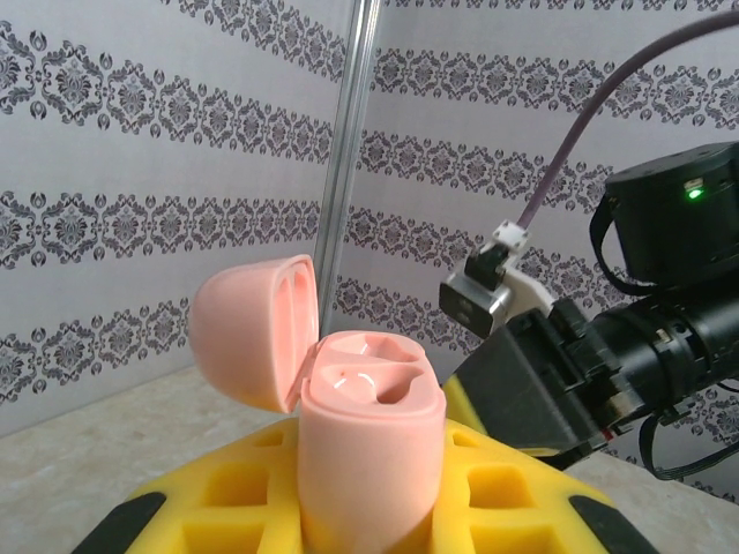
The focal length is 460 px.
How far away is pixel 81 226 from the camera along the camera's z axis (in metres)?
0.453

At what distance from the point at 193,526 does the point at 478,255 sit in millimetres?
241

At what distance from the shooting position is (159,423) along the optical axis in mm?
499

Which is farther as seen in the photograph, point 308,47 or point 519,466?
point 308,47

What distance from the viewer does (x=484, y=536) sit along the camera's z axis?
0.061m

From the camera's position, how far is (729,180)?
0.217m

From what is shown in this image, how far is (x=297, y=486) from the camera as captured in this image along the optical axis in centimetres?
6.9

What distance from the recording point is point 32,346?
1.444ft

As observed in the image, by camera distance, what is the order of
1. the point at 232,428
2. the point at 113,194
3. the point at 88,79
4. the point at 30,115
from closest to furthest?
1. the point at 30,115
2. the point at 88,79
3. the point at 113,194
4. the point at 232,428

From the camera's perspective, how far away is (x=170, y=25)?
1.571ft

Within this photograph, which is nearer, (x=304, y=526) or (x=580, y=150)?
(x=304, y=526)

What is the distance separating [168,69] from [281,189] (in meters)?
0.253

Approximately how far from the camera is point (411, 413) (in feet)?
0.206

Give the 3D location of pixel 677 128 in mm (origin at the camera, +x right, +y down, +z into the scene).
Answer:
(414, -199, 589)

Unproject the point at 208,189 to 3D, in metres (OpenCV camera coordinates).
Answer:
(-0.198, -0.118, 0.586)

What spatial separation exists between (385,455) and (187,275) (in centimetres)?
57.8

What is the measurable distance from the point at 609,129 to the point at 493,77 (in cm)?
18.4

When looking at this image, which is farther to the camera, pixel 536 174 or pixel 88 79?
pixel 536 174

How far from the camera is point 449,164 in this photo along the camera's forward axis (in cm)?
73.6

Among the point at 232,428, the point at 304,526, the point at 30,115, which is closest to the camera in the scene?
the point at 304,526

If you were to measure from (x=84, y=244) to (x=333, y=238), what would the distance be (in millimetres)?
444

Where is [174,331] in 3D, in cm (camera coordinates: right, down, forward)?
(-24.6, 6.7, 59.7)

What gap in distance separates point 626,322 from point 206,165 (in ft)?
1.649
